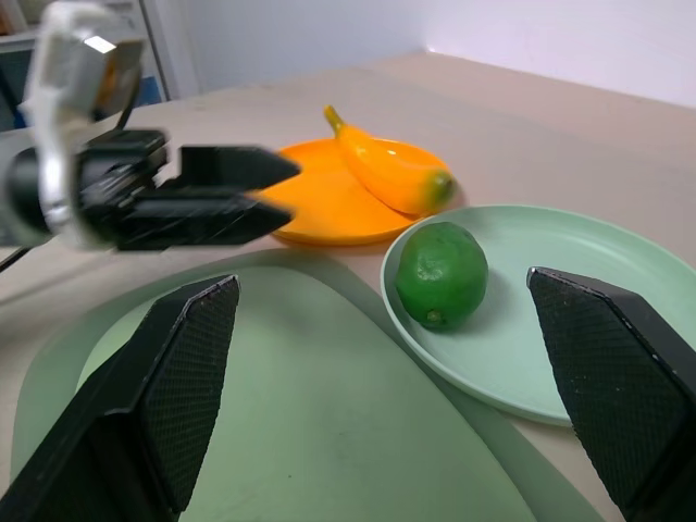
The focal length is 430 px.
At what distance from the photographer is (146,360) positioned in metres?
0.064

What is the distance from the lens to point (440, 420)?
0.215 meters

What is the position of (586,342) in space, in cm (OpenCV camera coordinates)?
(4.5, 1.5, 7.9)

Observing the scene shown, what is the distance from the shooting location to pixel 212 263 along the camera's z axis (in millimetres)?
332

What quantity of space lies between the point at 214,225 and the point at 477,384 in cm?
16.0

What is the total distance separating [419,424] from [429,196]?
0.625 feet

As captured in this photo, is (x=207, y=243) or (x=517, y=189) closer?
(x=207, y=243)

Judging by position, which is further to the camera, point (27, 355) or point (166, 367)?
point (27, 355)

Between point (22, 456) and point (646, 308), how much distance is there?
0.878ft

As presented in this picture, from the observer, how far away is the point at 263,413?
226 millimetres

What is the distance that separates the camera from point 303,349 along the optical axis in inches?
10.13

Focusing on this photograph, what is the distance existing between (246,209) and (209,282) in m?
0.120

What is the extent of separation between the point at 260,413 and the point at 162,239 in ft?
0.340

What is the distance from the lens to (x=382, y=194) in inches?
14.79

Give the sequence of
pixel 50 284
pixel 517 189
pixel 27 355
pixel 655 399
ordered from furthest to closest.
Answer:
pixel 517 189, pixel 50 284, pixel 27 355, pixel 655 399

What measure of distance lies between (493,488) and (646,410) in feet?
0.478

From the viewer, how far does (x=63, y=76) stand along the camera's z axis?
186 mm

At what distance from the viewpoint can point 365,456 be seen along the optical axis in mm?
203

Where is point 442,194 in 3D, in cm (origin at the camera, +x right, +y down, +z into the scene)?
(8.1, -5.4, 34.6)

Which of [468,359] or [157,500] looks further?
[468,359]

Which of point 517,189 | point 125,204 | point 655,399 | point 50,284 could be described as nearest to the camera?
point 655,399

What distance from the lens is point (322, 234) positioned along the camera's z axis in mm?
334

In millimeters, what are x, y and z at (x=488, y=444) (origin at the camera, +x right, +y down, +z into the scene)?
(70, 88, 204)
